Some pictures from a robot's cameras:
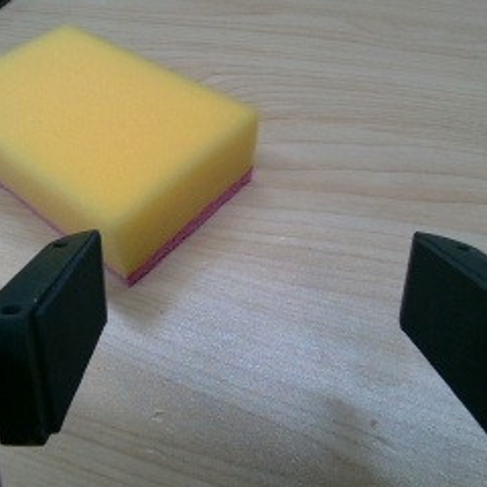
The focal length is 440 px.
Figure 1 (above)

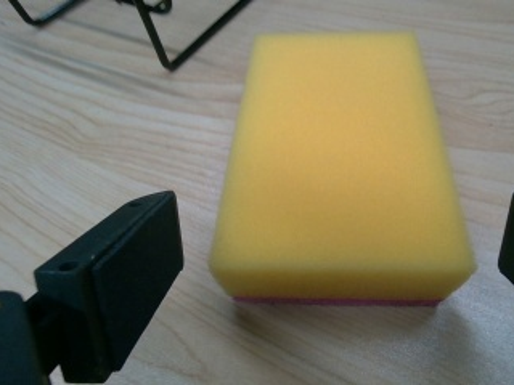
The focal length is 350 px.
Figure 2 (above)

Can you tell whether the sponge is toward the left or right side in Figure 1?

left

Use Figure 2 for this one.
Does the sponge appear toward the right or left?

right

